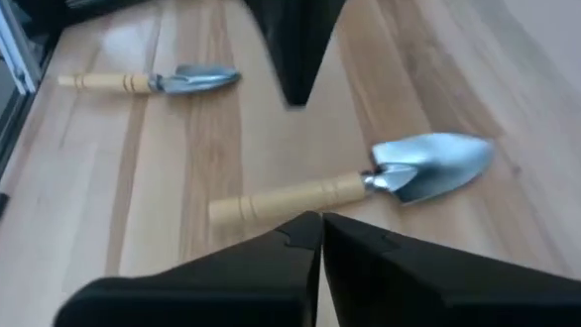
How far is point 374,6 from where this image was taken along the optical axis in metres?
0.28

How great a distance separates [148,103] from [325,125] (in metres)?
0.17

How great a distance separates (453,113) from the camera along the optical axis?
0.693ft

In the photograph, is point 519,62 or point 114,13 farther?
point 114,13

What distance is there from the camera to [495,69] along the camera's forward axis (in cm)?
22.0

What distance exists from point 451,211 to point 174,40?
0.30 metres

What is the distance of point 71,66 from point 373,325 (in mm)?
418

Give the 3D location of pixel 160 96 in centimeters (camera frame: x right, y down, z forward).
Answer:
(-11.8, -6.1, 29.5)

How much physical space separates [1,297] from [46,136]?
149mm

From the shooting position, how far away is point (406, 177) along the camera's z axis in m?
0.19

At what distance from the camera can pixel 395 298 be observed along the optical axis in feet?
0.17

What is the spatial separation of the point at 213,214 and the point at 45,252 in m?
0.14

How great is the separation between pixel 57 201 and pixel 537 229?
1.088 ft

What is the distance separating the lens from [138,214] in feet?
0.76

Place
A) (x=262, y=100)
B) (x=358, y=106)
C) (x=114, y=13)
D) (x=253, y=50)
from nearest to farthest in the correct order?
(x=358, y=106)
(x=262, y=100)
(x=253, y=50)
(x=114, y=13)

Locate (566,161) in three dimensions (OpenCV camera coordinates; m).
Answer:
(0.154, -0.001, 0.178)

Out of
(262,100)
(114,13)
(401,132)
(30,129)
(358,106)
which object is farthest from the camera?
(114,13)

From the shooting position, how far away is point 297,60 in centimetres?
16.1

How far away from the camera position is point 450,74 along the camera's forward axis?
0.23m

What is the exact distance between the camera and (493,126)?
7.86 inches

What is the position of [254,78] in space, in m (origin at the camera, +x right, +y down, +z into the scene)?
(-0.031, -0.072, 0.276)

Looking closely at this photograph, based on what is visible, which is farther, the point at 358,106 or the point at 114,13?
the point at 114,13

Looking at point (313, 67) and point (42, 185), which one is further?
point (42, 185)
